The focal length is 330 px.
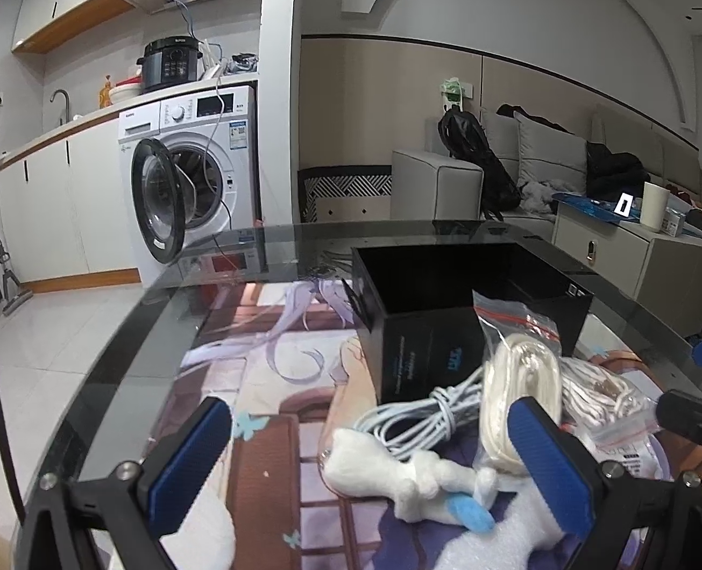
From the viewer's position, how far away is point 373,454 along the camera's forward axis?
0.154m

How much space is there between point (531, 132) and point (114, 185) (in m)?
2.024

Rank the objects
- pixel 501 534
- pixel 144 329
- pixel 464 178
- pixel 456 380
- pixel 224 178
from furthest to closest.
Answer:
pixel 224 178 → pixel 464 178 → pixel 144 329 → pixel 456 380 → pixel 501 534

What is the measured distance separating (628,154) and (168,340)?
6.583 ft

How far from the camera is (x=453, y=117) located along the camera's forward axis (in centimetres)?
110.4

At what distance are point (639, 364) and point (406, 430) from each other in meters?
0.261

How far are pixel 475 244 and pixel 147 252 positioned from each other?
4.658 feet

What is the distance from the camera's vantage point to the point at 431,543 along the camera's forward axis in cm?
12.6

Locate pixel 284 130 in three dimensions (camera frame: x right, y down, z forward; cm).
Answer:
(-26.8, -60.8, 118.5)

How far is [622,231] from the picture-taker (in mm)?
669

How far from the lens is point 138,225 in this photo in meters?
1.208

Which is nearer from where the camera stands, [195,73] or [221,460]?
[221,460]

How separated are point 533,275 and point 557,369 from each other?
0.451 ft

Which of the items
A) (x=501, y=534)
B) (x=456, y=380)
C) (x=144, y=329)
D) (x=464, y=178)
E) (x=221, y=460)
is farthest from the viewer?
(x=464, y=178)

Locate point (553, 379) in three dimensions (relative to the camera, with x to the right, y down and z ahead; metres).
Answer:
(0.124, 0.057, 0.169)

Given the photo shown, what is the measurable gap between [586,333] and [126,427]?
43.8 cm

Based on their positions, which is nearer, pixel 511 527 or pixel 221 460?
pixel 511 527

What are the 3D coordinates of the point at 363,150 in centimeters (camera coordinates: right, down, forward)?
(6.2, -75.5, 174.8)

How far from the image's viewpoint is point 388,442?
0.177 m

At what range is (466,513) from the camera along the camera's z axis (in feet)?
0.380

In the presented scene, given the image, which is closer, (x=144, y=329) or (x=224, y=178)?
(x=144, y=329)

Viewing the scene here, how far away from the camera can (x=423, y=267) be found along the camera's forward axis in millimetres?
308

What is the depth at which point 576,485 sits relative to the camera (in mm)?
54
